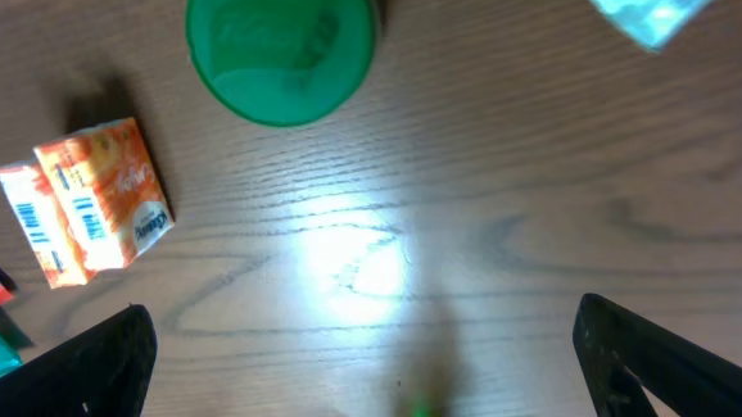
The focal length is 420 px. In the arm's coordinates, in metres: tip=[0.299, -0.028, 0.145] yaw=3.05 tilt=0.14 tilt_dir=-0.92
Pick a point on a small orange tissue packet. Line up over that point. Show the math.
Small orange tissue packet: at (95, 162)
Going straight down, the gripper lands at: (383, 159)
Gap right in the picture: about -0.147 m
Gap up in the picture: about 0.006 m
Picture right, in the arm's axes = (cos(yaw), sin(yaw)) = (cos(3.05), sin(3.05)) = (-0.996, 0.091)
Picture up, in the arm's axes = (-sin(yaw), cos(yaw)) = (-0.091, -0.996)
Move = gap right * picture right + gap up * picture up = -0.147 * (-0.996, 0.091) + 0.006 * (-0.091, -0.996) = (0.146, -0.019) m
Target = tip + move = (0.299, -0.028) + (0.146, -0.019) = (0.445, -0.047) m
Length of the move = sqrt(0.146^2 + (-0.019)^2) = 0.147 m
Already lined up (within 0.02 m)? 0.147 >= 0.02, so no
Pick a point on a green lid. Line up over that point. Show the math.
Green lid: at (280, 19)
Going straight down, the gripper lands at: (383, 159)
Gap right in the picture: about -0.033 m
Gap up in the picture: about 0.071 m
Picture right, in the arm's axes = (cos(yaw), sin(yaw)) = (cos(3.05), sin(3.05)) = (-0.996, 0.091)
Picture up, in the arm's axes = (-sin(yaw), cos(yaw)) = (-0.091, -0.996)
Move = gap right * picture right + gap up * picture up = -0.033 * (-0.996, 0.091) + 0.071 * (-0.091, -0.996) = (0.026, -0.074) m
Target = tip + move = (0.299, -0.028) + (0.026, -0.074) = (0.325, -0.102) m
Length of the move = sqrt(0.026^2 + (-0.074)^2) = 0.078 m
Already lined up (within 0.02 m)? 0.078 >= 0.02, so no
